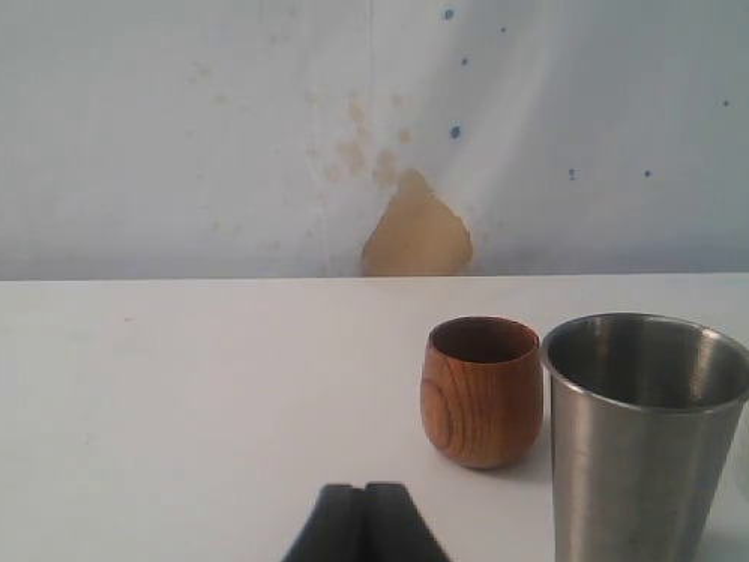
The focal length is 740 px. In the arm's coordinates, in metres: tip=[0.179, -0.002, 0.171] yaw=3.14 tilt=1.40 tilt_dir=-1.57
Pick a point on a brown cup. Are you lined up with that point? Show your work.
Brown cup: at (481, 389)
Going straight down, the gripper lands: below the image
Error right in the image ≈ 0.069 m
Error up in the image ≈ 0.246 m
Image right, in the arm's axes = (cos(yaw), sin(yaw)) = (cos(3.14), sin(3.14)) = (-1.000, 0.002)
Image up, in the arm's axes = (-sin(yaw), cos(yaw)) = (-0.002, -1.000)
Move = error right × image right + error up × image up = 0.069 × (-1.000, 0.002) + 0.246 × (-0.002, -1.000) = (-0.069, -0.246) m
Target = tip + move = (0.179, -0.002) + (-0.069, -0.246) = (0.110, -0.248) m
Length of the move = √((-0.069)² + (-0.246)²) = 0.255 m
Lined up (within 0.02 m)? 0.255 ≥ 0.02, so no
